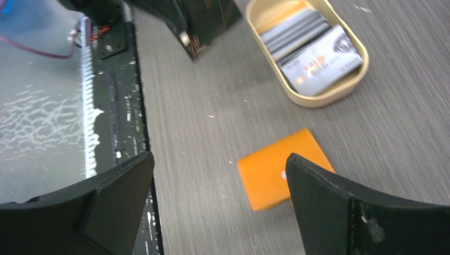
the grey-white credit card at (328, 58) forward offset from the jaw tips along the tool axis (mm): 169
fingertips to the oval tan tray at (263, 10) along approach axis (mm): 294
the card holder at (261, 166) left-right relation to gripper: right
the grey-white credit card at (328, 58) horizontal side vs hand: right
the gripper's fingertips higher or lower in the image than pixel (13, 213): higher
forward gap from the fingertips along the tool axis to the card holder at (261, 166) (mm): 70
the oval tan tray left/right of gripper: right
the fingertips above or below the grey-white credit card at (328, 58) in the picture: below
